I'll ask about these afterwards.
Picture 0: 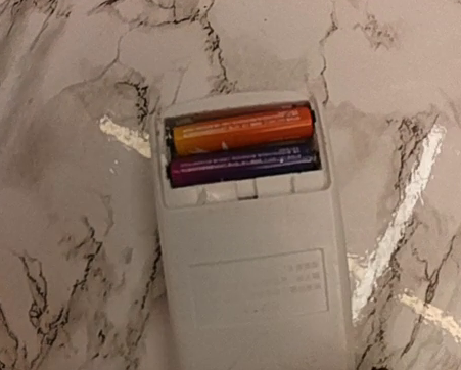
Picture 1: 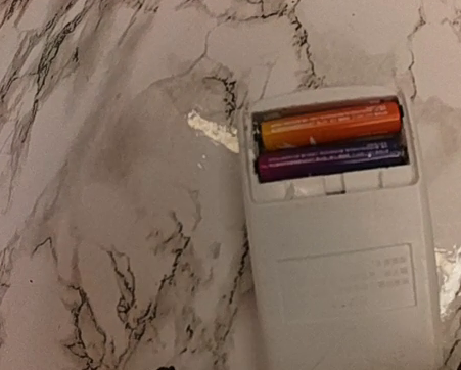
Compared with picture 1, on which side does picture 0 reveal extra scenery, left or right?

right

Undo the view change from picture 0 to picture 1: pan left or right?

right

